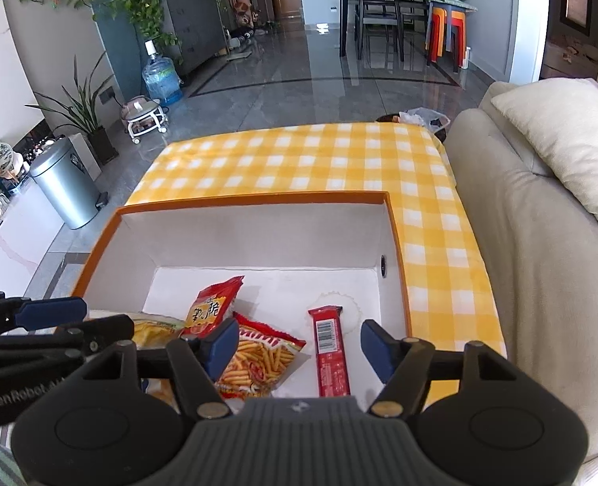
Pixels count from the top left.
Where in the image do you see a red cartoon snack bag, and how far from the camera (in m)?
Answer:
column 210, row 308, 0.28 metres
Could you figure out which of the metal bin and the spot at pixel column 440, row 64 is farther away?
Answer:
the spot at pixel column 440, row 64
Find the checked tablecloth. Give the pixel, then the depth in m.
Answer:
column 305, row 161, 0.49 metres
